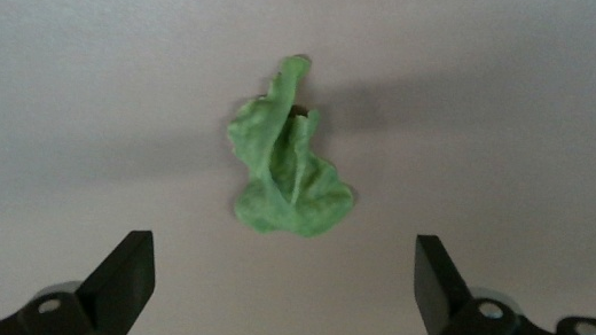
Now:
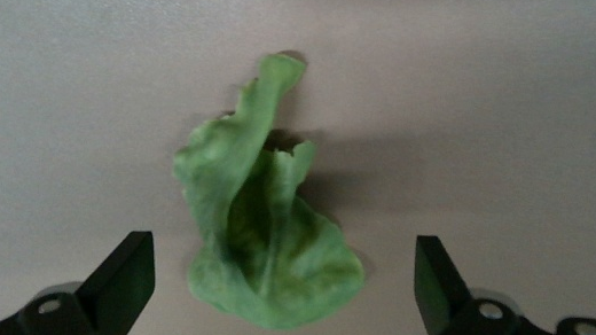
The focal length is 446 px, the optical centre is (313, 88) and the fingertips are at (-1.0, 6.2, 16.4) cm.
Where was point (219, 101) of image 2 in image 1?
[255, 88]
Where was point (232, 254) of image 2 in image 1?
[273, 178]
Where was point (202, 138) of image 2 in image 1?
[248, 111]
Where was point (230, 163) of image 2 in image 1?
[270, 123]
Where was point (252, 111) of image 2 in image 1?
[280, 92]
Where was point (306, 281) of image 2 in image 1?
[317, 200]
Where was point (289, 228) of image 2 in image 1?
[305, 166]
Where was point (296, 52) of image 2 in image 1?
[305, 53]
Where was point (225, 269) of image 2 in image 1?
[268, 188]
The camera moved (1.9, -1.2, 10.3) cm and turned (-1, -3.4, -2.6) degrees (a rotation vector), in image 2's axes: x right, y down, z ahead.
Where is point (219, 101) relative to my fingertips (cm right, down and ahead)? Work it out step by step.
Same point in image 1: (255, 88)
Lens distortion: small
Corrected for the turn = (255, 88) rotated by (1, 3.4, 2.6) degrees = (282, 78)
Parallax in x = 282 - 219 = 63 px
Pixels from centre = 282 - 313 = -31 px
Depth = (focal length × move right - pixels from centre × move ahead) / parallax = (446 × 1.9 - (-31) × 10.3) / 63 = (847.4 - (-319.3)) / 63 = 1166.7 / 63 = 18.5 cm
Right of the camera = (x - centre x) × depth / focal length = (219 - 313) × 18.5 / 446 = -3.9 cm
Down from the camera = (y - centre y) × depth / focal length = (101 - 88) × 18.5 / 446 = 0.5 cm
From the fingertips = (right, down, depth) - fingertips = (-3.9, 0.5, 18.5) - (-1.0, 6.2, 16.4) = (-2.9, -5.7, 2.1) cm
Between the fingers? no
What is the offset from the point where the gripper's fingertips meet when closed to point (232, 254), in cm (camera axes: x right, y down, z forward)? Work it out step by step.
Same point in image 1: (273, 178)
Lens distortion: small
Corrected for the turn = (273, 178) rotated by (1, 3.4, 2.6) degrees = (296, 168)
Parallax in y = 168 - 254 = -86 px
Pixels from centre = 168 - 88 = 80 px
Depth = (focal length × move down - pixels from centre × move ahead) / parallax = (446 × (-1.2) - 80 × 10.3) / (-86) = (-535.2 - 824) / (-86) = -1359.2 / (-86) = 15.8 cm
Right of the camera = (x - centre x) × depth / focal length = (232 - 313) × 15.8 / 446 = -2.9 cm
Down from the camera = (y - centre y) × depth / focal length = (254 - 88) × 15.8 / 446 = 5.9 cm
From the fingertips = (right, down, depth) - fingertips = (-2.9, 5.9, 15.8) - (-1.0, 6.2, 16.4) = (-1.9, -0.3, -0.6) cm
Between the fingers? yes
